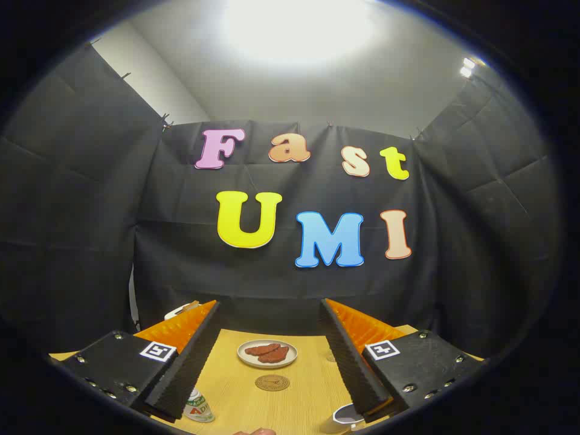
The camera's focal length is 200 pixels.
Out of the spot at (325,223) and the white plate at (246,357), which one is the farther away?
spot at (325,223)
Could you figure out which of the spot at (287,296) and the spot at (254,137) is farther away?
spot at (254,137)
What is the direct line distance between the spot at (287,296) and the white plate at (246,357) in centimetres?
38.5
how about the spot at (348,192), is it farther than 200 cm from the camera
no
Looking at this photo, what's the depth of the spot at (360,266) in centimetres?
86.7
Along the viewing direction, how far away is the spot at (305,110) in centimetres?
193.5
